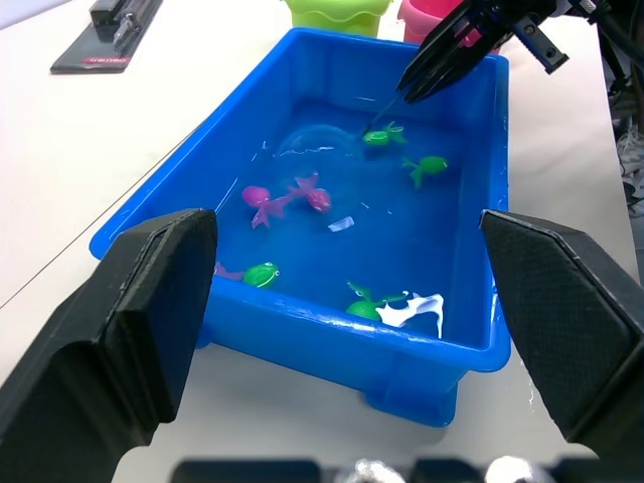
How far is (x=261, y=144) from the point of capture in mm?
325

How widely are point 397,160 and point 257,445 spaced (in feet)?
0.769

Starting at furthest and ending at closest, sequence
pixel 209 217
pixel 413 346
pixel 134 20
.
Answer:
pixel 134 20
pixel 413 346
pixel 209 217

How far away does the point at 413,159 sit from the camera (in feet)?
1.081

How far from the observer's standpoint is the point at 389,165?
12.79 inches

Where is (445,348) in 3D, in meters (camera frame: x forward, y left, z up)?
(0.153, -0.047, -0.043)

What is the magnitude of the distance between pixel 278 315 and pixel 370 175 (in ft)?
0.595

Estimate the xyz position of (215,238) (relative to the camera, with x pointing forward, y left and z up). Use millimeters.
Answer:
(100, 27, 0)

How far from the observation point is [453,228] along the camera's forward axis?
281 millimetres

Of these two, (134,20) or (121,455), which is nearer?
(121,455)

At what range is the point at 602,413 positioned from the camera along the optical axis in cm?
6.1

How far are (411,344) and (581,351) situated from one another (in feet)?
0.306

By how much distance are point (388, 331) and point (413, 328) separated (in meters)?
0.079

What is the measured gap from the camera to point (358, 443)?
0.661 ft

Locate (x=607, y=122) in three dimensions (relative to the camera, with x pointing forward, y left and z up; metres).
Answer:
(0.410, -0.299, 0.122)

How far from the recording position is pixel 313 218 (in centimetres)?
28.6

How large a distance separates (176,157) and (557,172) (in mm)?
317

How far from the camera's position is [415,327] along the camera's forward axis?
9.06 inches

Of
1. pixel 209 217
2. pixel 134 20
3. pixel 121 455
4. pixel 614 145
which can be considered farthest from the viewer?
pixel 134 20

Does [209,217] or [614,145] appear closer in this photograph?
[209,217]

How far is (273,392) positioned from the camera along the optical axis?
21.7cm

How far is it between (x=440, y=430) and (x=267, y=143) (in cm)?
24.7

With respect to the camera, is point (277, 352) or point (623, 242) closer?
point (277, 352)
